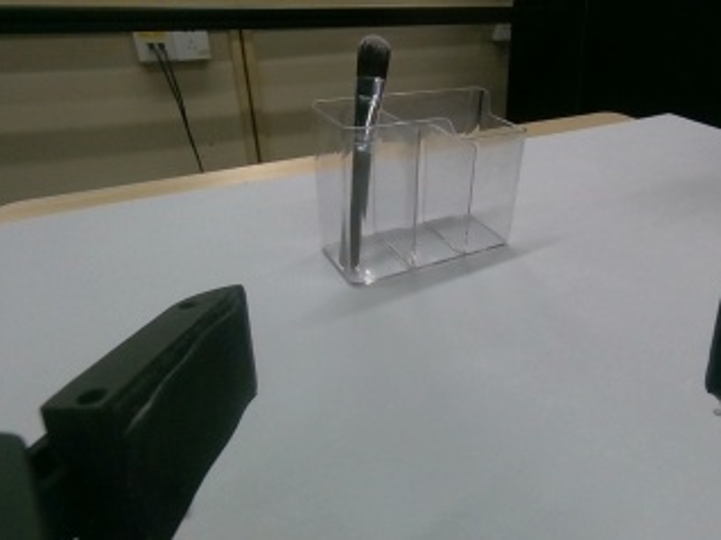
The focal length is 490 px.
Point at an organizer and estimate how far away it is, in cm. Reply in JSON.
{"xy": [432, 206], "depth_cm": 30.4}
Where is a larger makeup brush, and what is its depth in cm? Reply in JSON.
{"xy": [374, 48], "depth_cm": 29.2}
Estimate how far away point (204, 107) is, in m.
1.358
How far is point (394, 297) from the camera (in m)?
0.301
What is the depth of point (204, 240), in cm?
34.7
